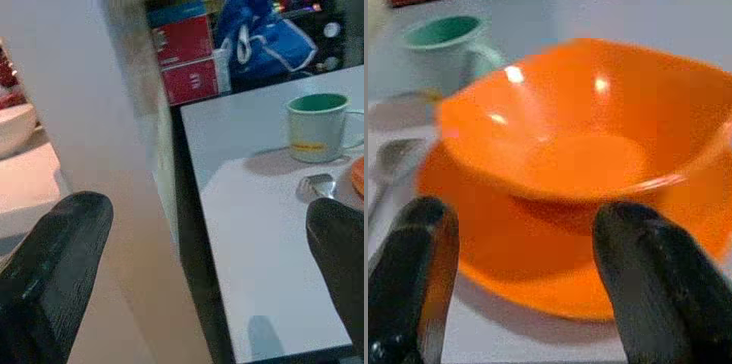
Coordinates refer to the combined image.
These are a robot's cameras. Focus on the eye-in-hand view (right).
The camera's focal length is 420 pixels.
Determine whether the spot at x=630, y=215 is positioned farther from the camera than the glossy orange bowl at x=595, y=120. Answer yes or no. no
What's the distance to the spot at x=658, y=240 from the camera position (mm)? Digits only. 77
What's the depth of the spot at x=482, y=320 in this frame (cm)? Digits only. 23.3
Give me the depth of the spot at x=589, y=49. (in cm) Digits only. 35.4
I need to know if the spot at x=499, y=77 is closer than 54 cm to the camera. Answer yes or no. yes
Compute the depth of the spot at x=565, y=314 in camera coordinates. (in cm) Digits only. 21.6
